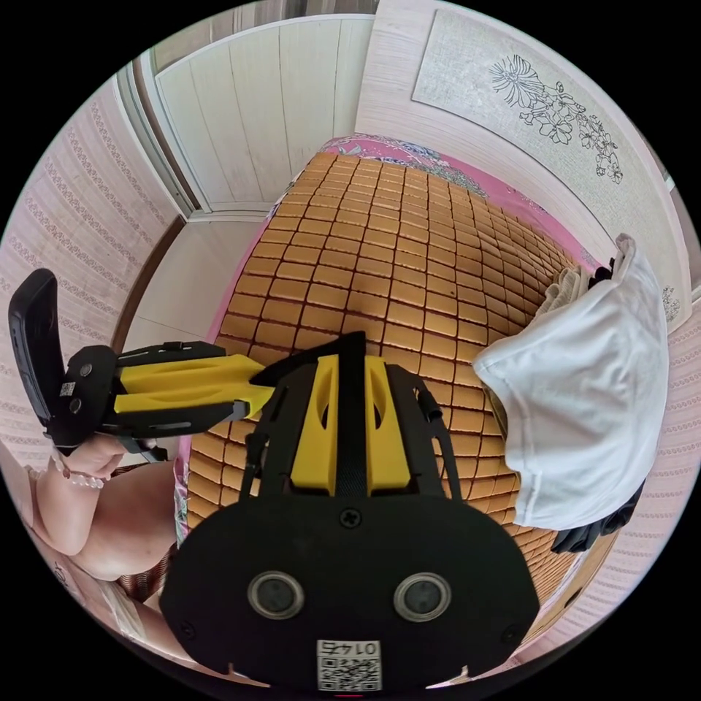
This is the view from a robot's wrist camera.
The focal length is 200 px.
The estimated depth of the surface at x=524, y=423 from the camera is 144 millimeters.
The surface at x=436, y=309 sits 258 millimeters from the camera.
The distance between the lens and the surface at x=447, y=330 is 252 millimeters.
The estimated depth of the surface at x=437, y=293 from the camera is 264 millimeters.
